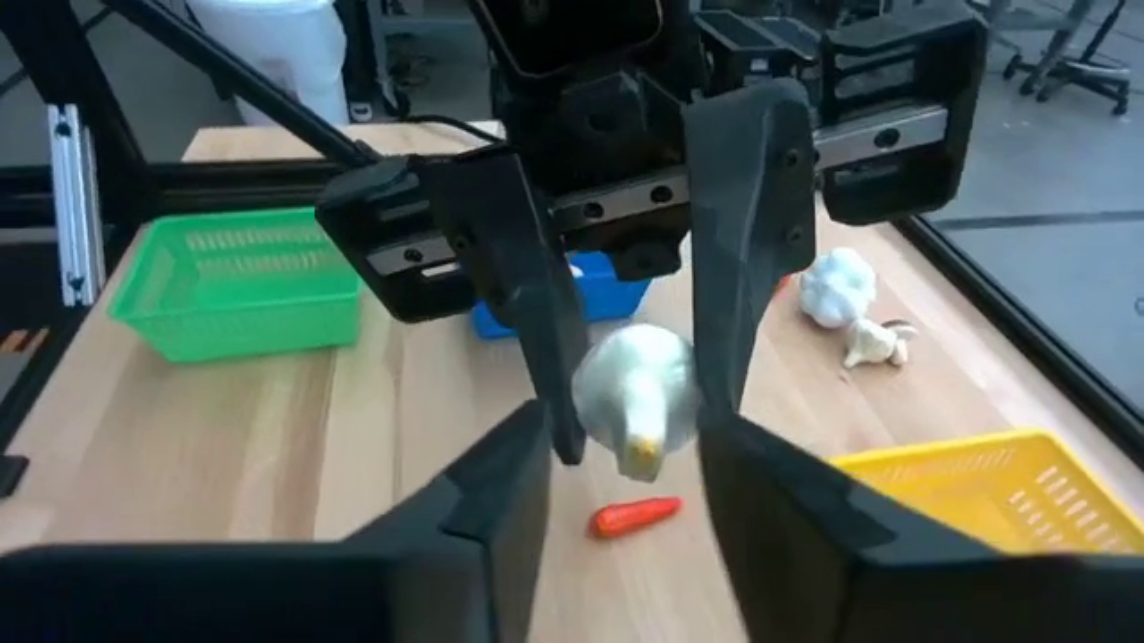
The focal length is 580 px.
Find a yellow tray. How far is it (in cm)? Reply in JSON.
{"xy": [1003, 484], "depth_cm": 34.8}
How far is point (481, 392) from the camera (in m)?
0.400
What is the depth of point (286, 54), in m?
1.820
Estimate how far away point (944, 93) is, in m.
0.148
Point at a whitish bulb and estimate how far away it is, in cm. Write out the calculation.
Pixel: (633, 381)
Opposite edges: (598, 442), (687, 341)
Size in pixels = √((687 - 598)² + (442 - 341)²) = 135 px
Actual size ≈ 2.7 cm
Depth = focal length · actual size / size in pixels = 580 · 2.7 / 135 = 11.6 cm
